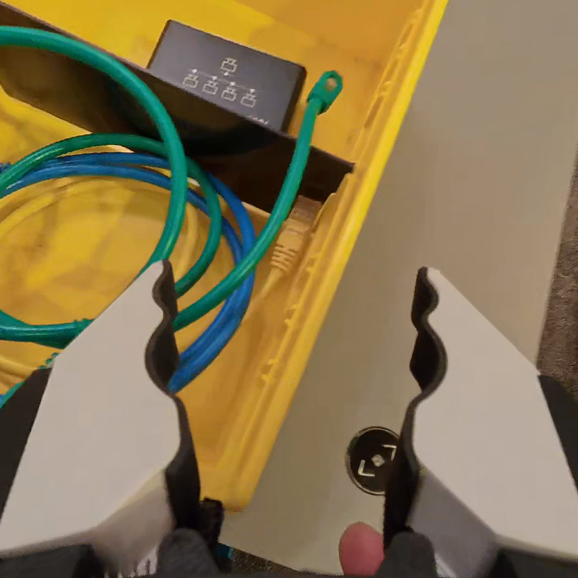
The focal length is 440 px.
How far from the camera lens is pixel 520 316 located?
26.6 cm

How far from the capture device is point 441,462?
0.229ft

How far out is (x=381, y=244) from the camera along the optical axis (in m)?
0.268

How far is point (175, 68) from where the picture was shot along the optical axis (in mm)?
247

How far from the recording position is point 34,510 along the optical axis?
63 mm

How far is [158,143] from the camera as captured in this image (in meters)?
0.228

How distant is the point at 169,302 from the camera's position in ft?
0.400

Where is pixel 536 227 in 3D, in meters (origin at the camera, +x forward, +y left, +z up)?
(0.286, -0.161, 0.039)

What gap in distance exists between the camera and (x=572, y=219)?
1.119m

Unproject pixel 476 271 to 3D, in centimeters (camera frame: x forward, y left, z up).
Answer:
(27.1, -11.7, 1.0)

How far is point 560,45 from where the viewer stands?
33.2 centimetres
